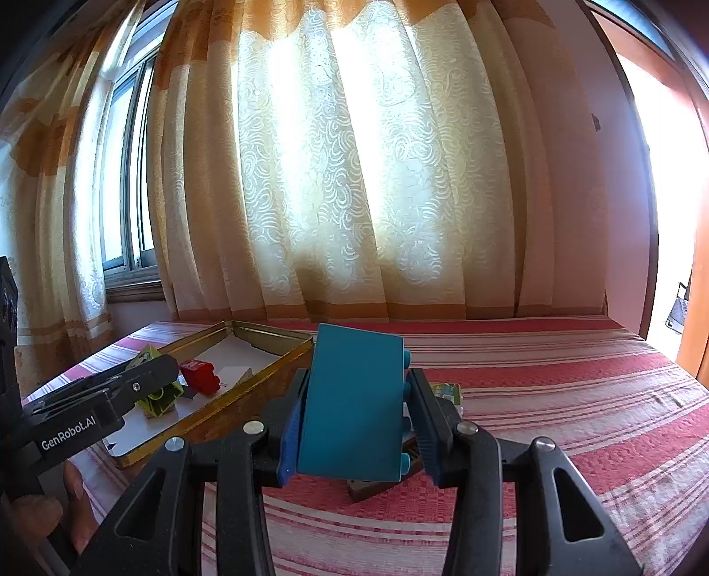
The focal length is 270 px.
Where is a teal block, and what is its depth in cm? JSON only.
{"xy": [350, 438], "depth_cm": 9.1}
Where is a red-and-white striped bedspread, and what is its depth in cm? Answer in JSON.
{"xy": [582, 383], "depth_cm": 25.1}
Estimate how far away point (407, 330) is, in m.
0.484
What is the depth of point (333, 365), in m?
0.107
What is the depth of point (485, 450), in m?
0.065
